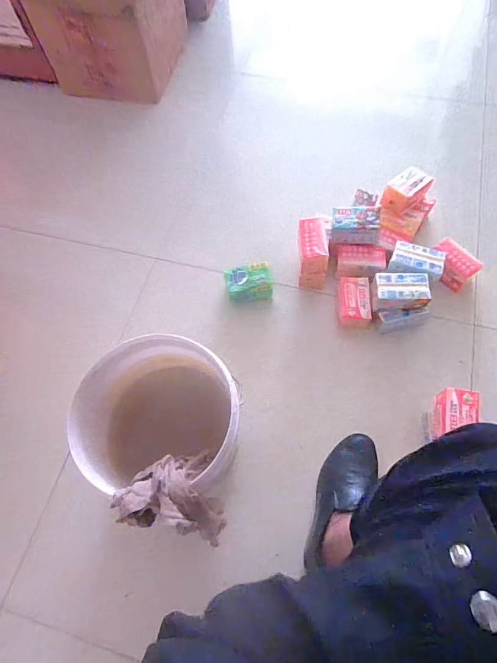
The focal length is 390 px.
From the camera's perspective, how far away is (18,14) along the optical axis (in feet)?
3.571

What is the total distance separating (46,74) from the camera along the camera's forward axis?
1294mm

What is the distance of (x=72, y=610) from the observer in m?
0.739

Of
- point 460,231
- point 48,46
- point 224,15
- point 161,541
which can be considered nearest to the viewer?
point 161,541

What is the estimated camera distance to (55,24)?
1.100 m

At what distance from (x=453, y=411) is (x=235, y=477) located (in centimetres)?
44.3

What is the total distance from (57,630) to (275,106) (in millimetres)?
1481

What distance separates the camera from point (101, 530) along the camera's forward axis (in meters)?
0.787

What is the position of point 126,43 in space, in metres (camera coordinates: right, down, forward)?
(-0.341, -0.807, 1.094)

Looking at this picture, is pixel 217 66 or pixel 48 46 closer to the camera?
pixel 48 46

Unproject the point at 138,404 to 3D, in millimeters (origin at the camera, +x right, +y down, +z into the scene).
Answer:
(-205, 137, 731)

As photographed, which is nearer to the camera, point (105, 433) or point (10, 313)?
point (105, 433)

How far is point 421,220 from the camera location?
3.143ft

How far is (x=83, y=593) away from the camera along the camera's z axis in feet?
2.462

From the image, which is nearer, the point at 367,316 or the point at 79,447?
the point at 79,447

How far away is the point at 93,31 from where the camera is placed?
1.096 meters

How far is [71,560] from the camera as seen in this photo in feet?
2.527

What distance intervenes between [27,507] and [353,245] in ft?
2.984

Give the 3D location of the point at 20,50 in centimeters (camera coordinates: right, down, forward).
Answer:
(-72.4, -89.1, 124.1)

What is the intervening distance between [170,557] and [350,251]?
755 mm

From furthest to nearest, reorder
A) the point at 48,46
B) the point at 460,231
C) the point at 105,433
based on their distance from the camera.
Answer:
the point at 48,46
the point at 460,231
the point at 105,433

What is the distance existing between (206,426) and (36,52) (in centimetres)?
127.5

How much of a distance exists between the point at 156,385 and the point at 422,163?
3.099ft
